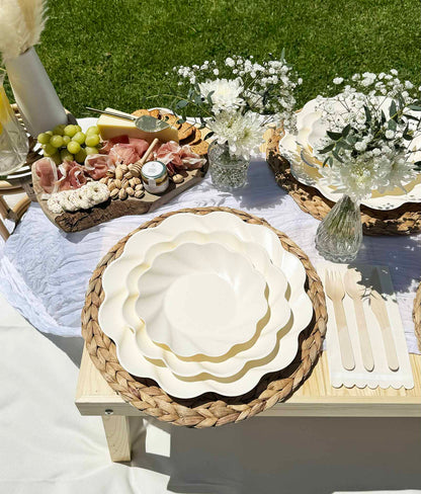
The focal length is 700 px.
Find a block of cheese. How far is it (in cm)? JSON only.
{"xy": [132, 130], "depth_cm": 115.6}
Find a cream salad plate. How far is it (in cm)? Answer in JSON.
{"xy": [201, 380], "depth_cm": 88.1}
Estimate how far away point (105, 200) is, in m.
1.09
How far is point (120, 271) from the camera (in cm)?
93.9
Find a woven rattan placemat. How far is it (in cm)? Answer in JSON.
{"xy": [207, 402], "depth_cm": 88.3}
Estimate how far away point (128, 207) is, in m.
1.10
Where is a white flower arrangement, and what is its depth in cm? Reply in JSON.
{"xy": [240, 99], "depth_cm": 96.6}
